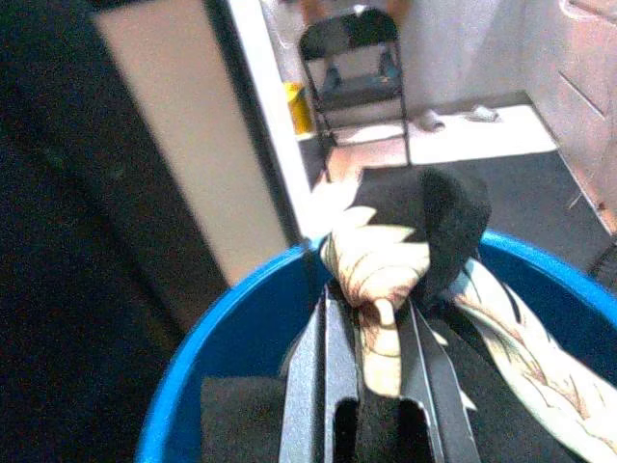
Q1. the depth at the point at (297,174) in cm? Use a full sentence.
A1. The z-distance from the camera to the point at (297,174) is 118.9cm.

Q2. Determine whether the point at (334,323) or the point at (210,91) is closer to the camera. Use a full sentence.
A2. Of the point at (334,323) and the point at (210,91), the camera is closer to the point at (334,323).

Q3. what is distance of the point at (352,223) to the camera
Report lengths in cm. Use a full sentence.
A3. In camera coordinates, the point at (352,223) has a depth of 10.1cm.

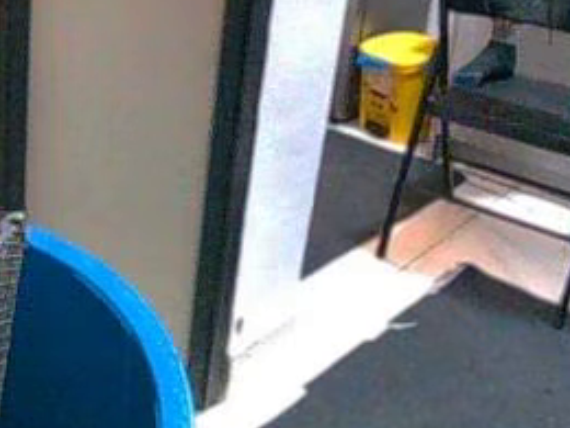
Q4. the depth at the point at (244,369) in cm? Use a full sentence.
A4. The z-distance from the camera to the point at (244,369) is 141.1cm.

Q5. Determine whether the point at (261,139) or the point at (23,233) is closer to the camera. Use a full sentence.
A5. Of the point at (261,139) and the point at (23,233), the camera is closer to the point at (23,233).

Q6. what is distance of the point at (209,347) to the camera
Report lengths in cm. Use a full sentence.
A6. In camera coordinates, the point at (209,347) has a depth of 128.9cm.

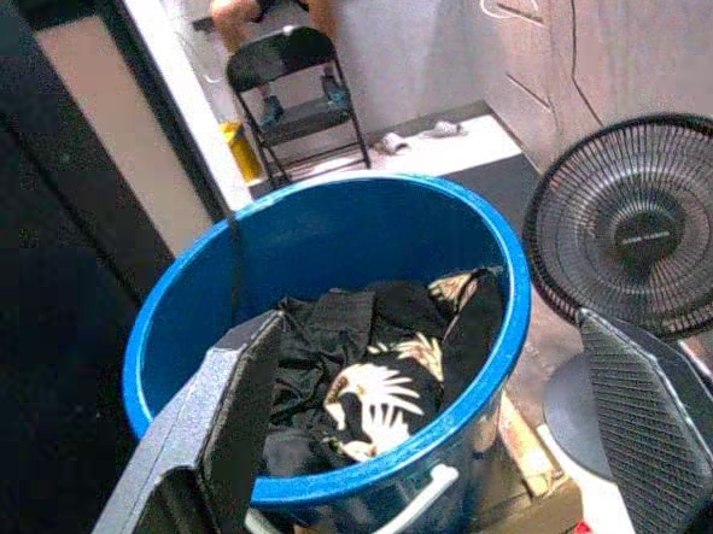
Q7. the depth at the point at (500,517) in cm? Use a full sentence.
A7. The z-distance from the camera to the point at (500,517) is 45.1cm.

Q8. Determine whether the point at (138,93) or the point at (29,200) is closer to the camera. Use a full sentence.
A8. Of the point at (138,93) and the point at (29,200), the camera is closer to the point at (29,200).

Q9. what is distance of the point at (285,490) to the camera
Report lengths in cm. Use a full sentence.
A9. In camera coordinates, the point at (285,490) has a depth of 25.7cm.

